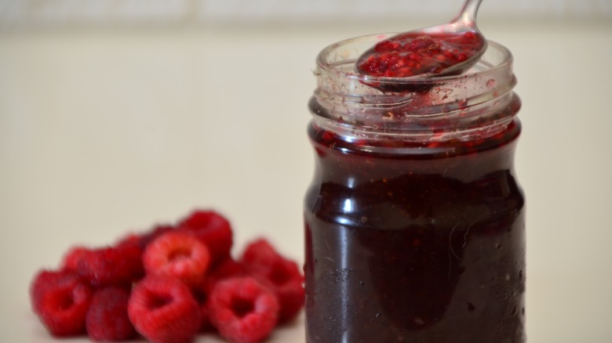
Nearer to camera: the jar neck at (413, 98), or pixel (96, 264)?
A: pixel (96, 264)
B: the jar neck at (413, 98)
B
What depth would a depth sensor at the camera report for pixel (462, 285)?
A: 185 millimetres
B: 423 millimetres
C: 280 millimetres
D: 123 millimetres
B
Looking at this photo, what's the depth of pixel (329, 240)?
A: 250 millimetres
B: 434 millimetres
B
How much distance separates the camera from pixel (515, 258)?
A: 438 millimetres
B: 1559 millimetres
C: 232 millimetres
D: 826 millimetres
A
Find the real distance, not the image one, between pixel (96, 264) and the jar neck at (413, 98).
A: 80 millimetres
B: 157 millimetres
B
